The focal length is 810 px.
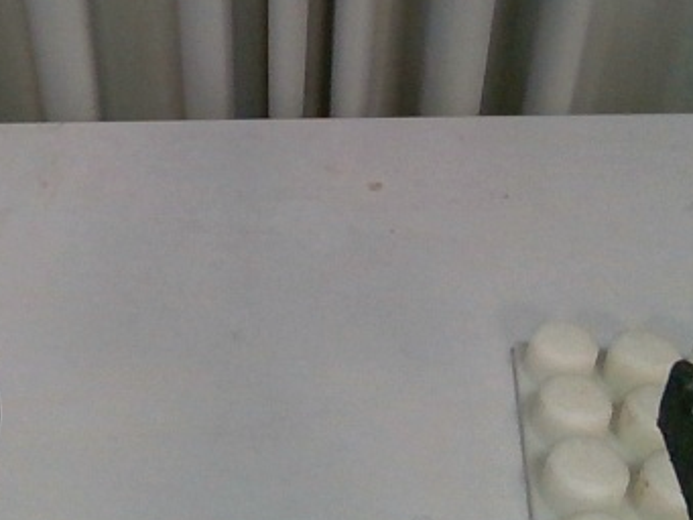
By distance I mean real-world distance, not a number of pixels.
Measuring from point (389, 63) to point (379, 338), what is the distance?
0.27 metres

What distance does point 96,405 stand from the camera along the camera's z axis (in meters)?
0.32

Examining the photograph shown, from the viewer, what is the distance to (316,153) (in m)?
0.52

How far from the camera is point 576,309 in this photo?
392mm

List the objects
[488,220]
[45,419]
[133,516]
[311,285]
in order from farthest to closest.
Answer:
1. [488,220]
2. [311,285]
3. [45,419]
4. [133,516]

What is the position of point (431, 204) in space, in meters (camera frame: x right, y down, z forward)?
(0.047, -0.032, 0.467)

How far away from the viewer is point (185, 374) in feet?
1.12

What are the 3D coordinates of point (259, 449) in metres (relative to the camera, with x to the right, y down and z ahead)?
(-0.034, 0.072, 0.311)

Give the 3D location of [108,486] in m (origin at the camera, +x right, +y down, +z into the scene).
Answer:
(-0.086, 0.082, 0.291)

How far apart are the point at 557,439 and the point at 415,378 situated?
2.37 inches

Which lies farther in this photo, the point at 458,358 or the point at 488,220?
the point at 488,220

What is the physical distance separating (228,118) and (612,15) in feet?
0.90

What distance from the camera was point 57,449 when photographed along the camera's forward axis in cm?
30.3

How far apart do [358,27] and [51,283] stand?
0.27 m

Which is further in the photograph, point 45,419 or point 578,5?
point 578,5

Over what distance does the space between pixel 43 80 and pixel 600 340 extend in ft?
1.31

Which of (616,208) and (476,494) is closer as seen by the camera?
(476,494)

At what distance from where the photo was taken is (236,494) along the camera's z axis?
0.29 m

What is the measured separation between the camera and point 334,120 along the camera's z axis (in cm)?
56.4

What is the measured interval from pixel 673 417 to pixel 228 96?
1.637 ft

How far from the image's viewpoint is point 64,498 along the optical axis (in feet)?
0.94

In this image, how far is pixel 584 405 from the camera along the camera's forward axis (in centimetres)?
32.9

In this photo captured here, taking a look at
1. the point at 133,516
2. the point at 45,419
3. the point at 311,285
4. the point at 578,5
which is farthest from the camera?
the point at 578,5
